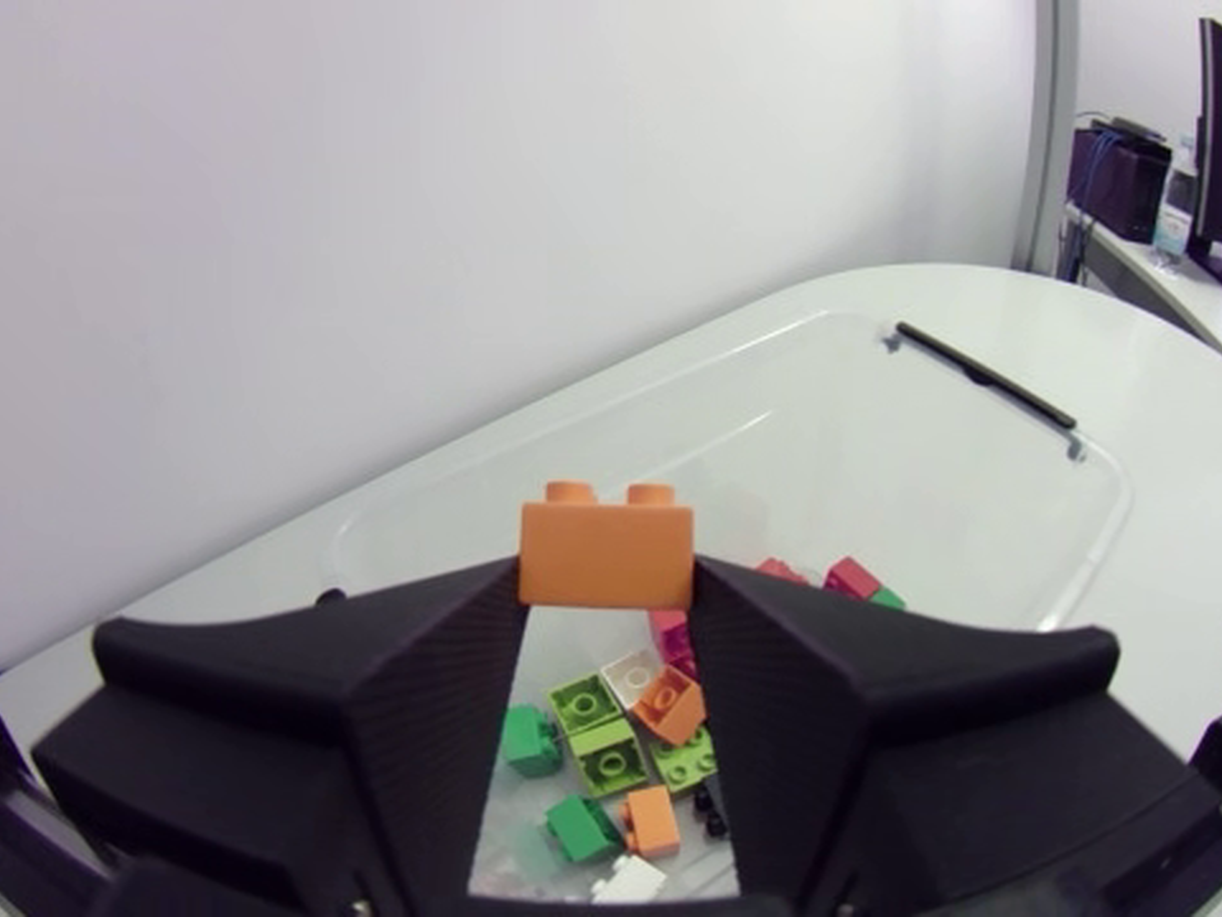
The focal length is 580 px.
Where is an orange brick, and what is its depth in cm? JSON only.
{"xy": [609, 559], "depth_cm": 9.4}
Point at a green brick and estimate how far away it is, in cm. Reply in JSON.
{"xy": [604, 747], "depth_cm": 25.2}
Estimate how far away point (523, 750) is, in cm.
25.4
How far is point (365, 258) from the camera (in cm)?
42.0
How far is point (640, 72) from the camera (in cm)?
47.5
